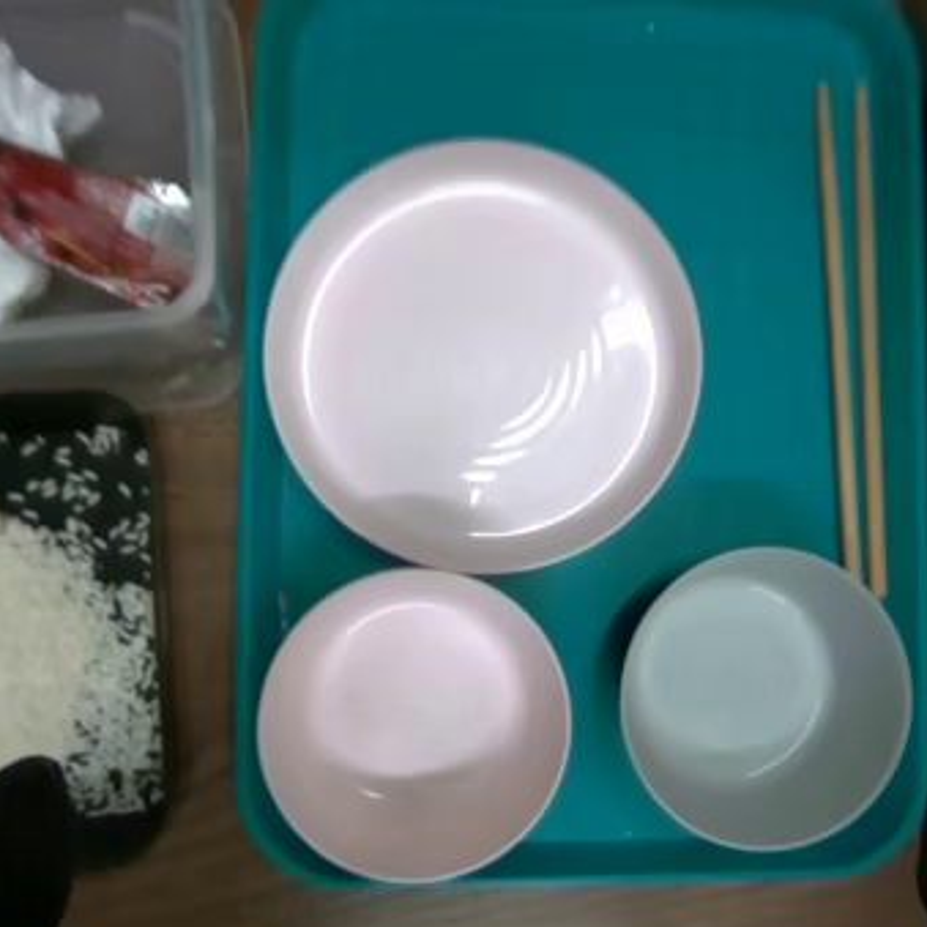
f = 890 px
**Return the name of the smaller real object: the bowl @ (764,671) or the dish @ (485,326).
[A] the dish
[B] the bowl**
B

**Please say whether the dish @ (485,326) appears left or right of the bowl @ (764,671) in the photo.
[A] right
[B] left**
B

**From the dish @ (485,326), which vertical direction in the image leads to the bowl @ (764,671)? Pick up or down.
[A] down
[B] up**
A

